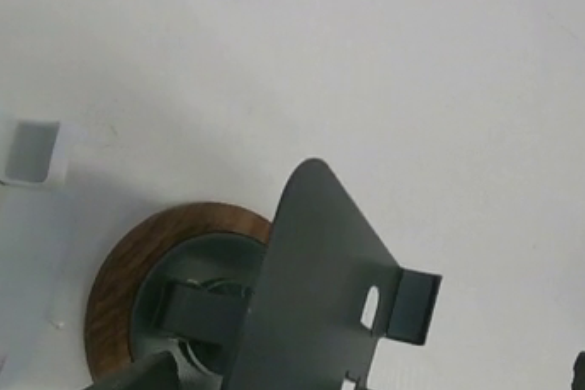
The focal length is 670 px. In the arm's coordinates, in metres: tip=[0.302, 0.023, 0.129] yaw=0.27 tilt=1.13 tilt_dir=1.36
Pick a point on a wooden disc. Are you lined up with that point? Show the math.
Wooden disc: pixel (111, 302)
Where the gripper would land, going straight down: (313, 363)
Gap right in the picture: about -0.014 m
Gap up in the picture: about 0.017 m
Picture right, in the arm's axes = (cos(yaw), sin(yaw)) = (cos(0.27), sin(0.27)) = (0.964, 0.267)
Picture up, in the arm's axes = (-sin(yaw), cos(yaw)) = (-0.267, 0.964)
Move = gap right * picture right + gap up * picture up = -0.014 * (0.964, 0.267) + 0.017 * (-0.267, 0.964) = (-0.018, 0.013) m
New position = tip + move = (0.302, 0.023) + (-0.018, 0.013) = (0.284, 0.036) m
Length of the move = sqrt((-0.018)^2 + 0.013^2) = 0.022 m
Lined up (within 0.02 m)? 0.022 >= 0.02, so no
